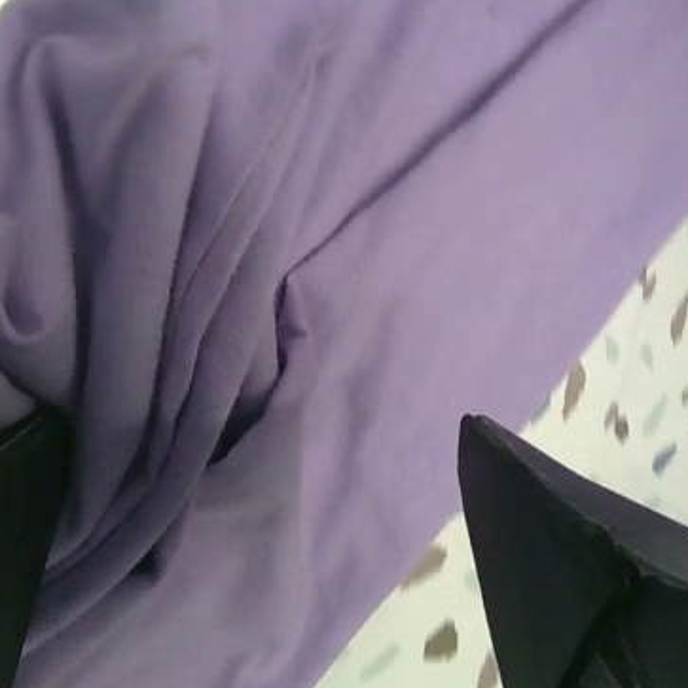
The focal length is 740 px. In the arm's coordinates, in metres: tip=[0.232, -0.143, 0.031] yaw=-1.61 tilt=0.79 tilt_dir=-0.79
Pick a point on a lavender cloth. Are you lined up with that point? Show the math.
Lavender cloth: pixel (294, 184)
Going straight down, the gripper lands at: (228, 406)
Error right in the picture ≈ 0.020 m
Error up in the picture ≈ 0.045 m
Picture right, in the arm's axes = (cos(yaw), sin(yaw)) = (cos(-1.61), sin(-1.61)) = (-0.039, -0.999)
Picture up, in the arm's axes = (-sin(yaw), cos(yaw)) = (0.999, -0.039)
Move = error right × picture right + error up × picture up = 0.020 × (-0.039, -0.999) + 0.045 × (0.999, -0.039) = (0.044, -0.022) m
New position = tip + move = (0.232, -0.143) + (0.044, -0.022) = (0.276, -0.165) m
Length of the move = √(0.044² + (-0.022)²) = 0.049 m
Lined up (within 0.02 m)? 0.049 ≥ 0.02, so no
